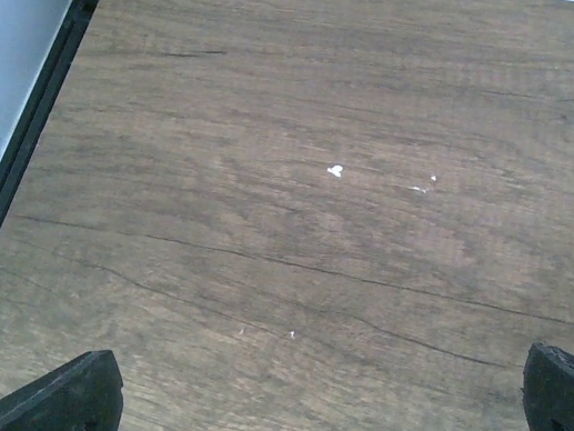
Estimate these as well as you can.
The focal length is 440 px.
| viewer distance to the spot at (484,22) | 12 inches |
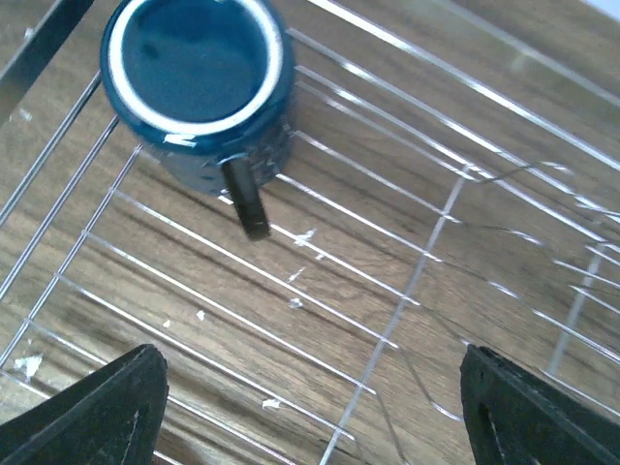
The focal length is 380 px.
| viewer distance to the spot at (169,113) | 6 inches |
